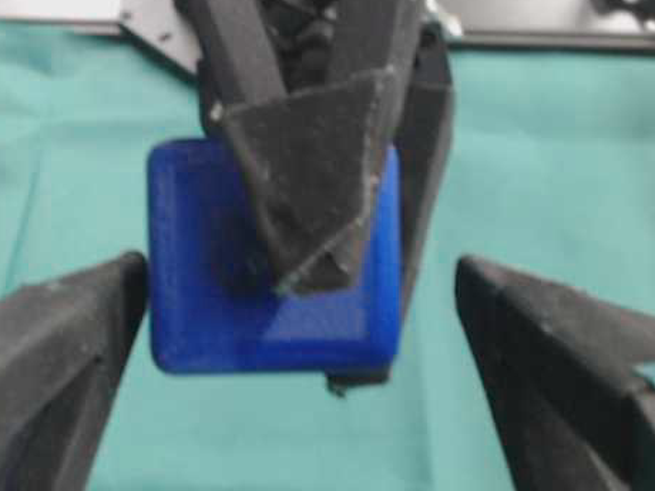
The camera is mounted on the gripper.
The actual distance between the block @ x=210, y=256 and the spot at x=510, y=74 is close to 553 mm.
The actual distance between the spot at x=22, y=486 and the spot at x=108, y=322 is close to 27 mm.
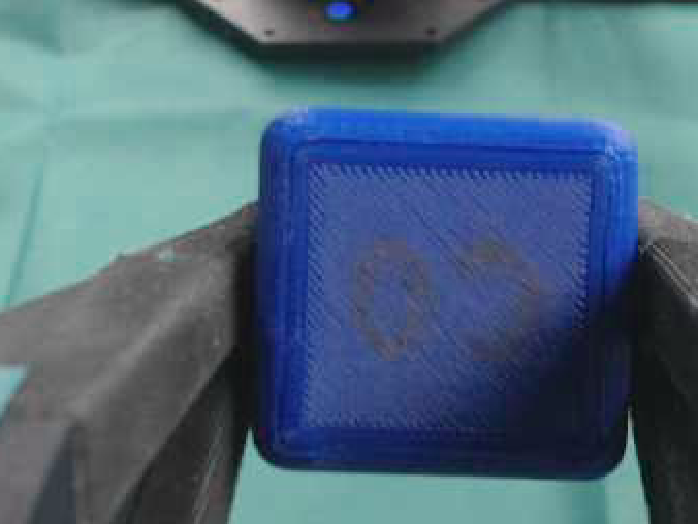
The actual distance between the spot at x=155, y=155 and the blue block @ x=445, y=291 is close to 460 mm.
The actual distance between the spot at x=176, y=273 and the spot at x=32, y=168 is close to 474 mm.
